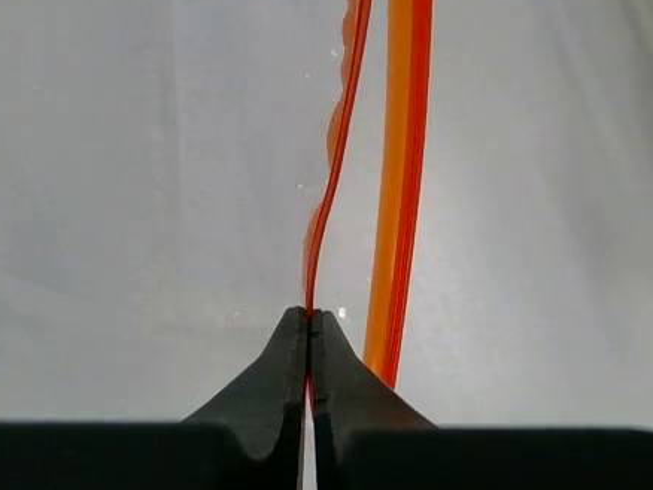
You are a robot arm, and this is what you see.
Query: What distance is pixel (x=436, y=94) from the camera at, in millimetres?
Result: Depth: 295 millimetres.
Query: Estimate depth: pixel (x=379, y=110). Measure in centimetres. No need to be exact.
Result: That's 30 centimetres.
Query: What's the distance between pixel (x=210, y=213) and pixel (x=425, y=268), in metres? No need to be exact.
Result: About 0.12 metres apart.
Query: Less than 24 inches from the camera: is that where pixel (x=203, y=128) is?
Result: Yes.
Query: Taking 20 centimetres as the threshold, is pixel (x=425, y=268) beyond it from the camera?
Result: Yes.
